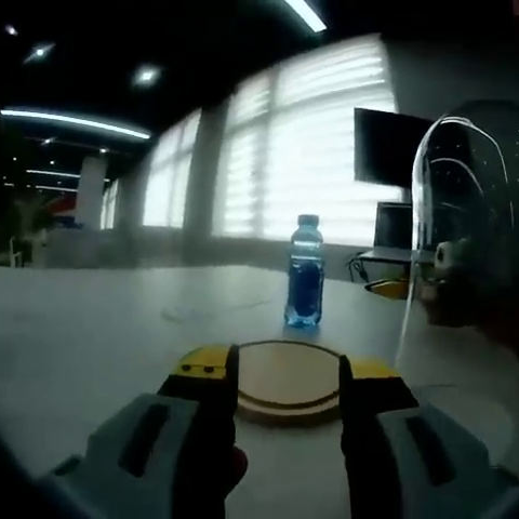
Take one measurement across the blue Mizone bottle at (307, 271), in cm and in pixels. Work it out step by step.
Physical span: about 6.5 cm
Endpoints: (287, 270), (323, 272)
Span in pixels = sqrt((323 - 287)^2 + (272 - 270)^2) = 36 px
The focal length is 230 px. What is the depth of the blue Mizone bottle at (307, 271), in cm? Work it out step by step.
Depth = focal length * physical span / span in pixels = 230 * 6.5 / 36 = 41.5 cm
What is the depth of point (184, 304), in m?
0.475
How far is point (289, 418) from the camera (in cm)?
15.8
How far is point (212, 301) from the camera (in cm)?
54.1
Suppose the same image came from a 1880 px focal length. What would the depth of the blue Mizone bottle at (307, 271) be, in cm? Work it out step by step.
Depth = focal length * physical span / span in pixels = 1880 * 6.5 / 36 = 339.4 cm
